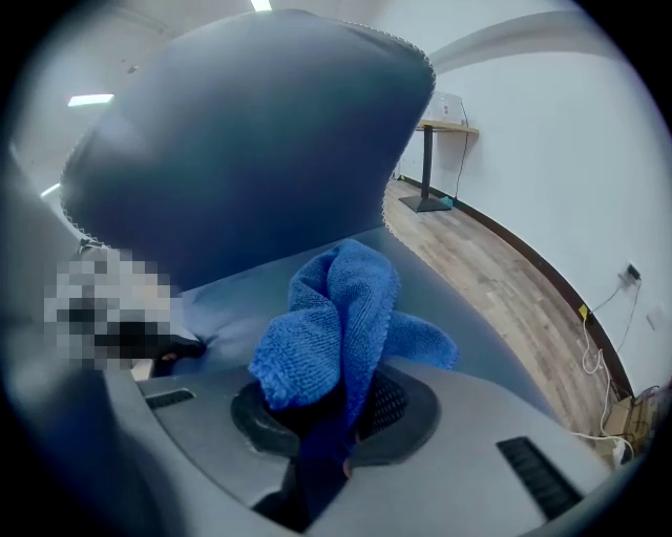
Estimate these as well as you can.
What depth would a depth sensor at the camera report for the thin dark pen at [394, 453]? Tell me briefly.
I can't find the thin dark pen in this picture.
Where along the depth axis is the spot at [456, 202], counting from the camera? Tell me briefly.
From the viewpoint of this photo, the spot at [456, 202] is 128.8 cm away.
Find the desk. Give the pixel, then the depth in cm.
[427, 155], 110.0 cm
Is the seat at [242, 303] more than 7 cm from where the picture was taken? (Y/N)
Y
